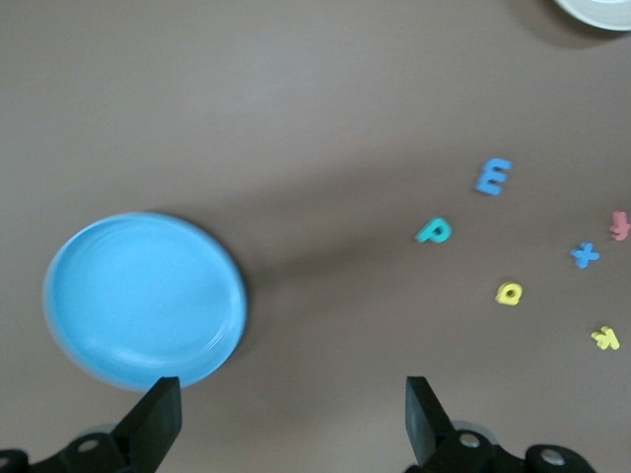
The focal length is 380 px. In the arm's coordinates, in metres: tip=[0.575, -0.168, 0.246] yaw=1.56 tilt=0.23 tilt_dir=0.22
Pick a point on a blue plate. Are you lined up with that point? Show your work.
Blue plate: at (145, 301)
Going straight down, the gripper lands at: (295, 227)
Offset right in the picture ≈ -0.165 m
Offset up in the picture ≈ -0.073 m
Picture right, in the arm's axes = (cos(yaw), sin(yaw)) = (cos(1.56), sin(1.56)) = (0.011, 1.000)
Picture up, in the arm's axes = (-sin(yaw), cos(yaw)) = (-1.000, 0.011)
Move = offset right * picture right + offset up * picture up = -0.165 * (0.011, 1.000) + (-0.073) * (-1.000, 0.011) = (0.071, -0.166) m
Goal = tip + move = (0.575, -0.168) + (0.071, -0.166) = (0.646, -0.334) m
Distance to move = sqrt(0.071^2 + (-0.166)^2) = 0.181 m
Lined up (within 0.02 m)? 0.181 >= 0.02, so no
